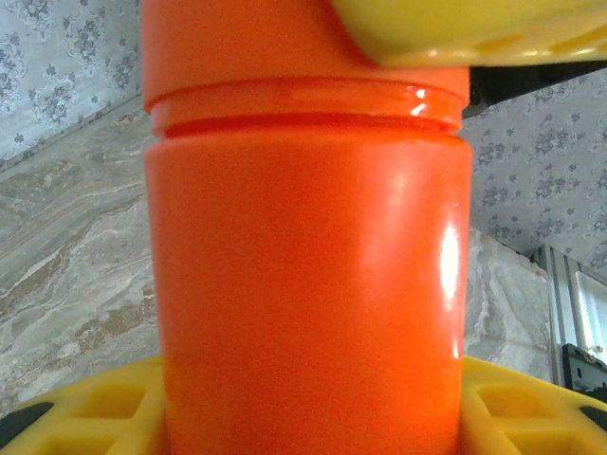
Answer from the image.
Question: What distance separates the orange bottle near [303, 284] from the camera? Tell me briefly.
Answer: The estimated depth of the orange bottle near [303, 284] from the camera is 48 millimeters.

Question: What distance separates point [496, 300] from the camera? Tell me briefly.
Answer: The estimated depth of point [496, 300] from the camera is 559 millimeters.

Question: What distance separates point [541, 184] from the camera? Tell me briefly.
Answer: The estimated depth of point [541, 184] from the camera is 633 millimeters.

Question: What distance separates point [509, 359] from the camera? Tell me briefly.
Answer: The estimated depth of point [509, 359] from the camera is 497 millimeters.

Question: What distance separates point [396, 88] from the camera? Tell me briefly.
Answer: The estimated depth of point [396, 88] from the camera is 47 millimeters.

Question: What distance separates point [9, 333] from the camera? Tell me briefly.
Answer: The estimated depth of point [9, 333] from the camera is 321 millimeters.

